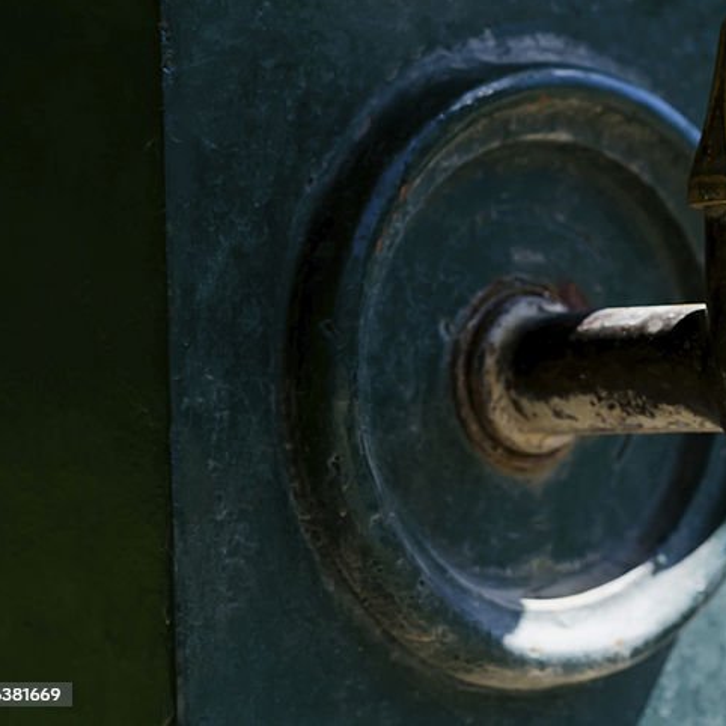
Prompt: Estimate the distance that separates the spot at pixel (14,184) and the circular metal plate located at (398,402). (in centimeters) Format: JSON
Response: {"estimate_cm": 8.7}

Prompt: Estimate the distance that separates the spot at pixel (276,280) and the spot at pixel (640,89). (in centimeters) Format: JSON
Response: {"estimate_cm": 10.1}

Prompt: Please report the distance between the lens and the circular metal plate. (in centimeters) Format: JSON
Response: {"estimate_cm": 79.1}

